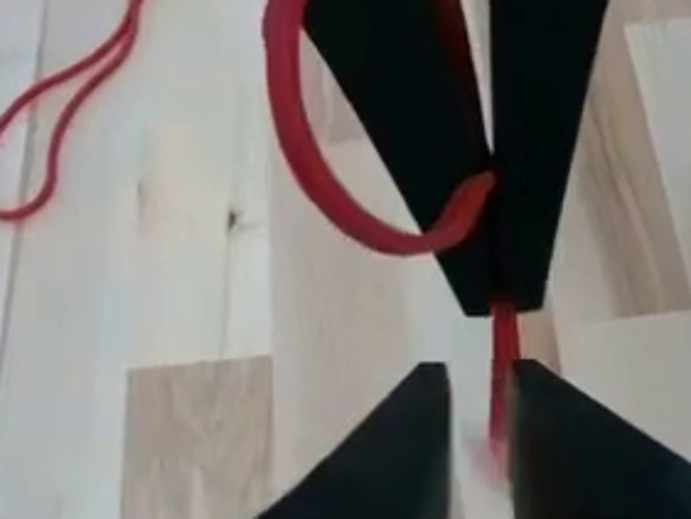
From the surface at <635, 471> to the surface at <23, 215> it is 0.257 m.
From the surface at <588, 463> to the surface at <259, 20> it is 0.264 m.
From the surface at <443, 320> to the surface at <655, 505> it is 0.182 m.
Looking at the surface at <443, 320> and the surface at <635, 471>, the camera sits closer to the surface at <635, 471>.
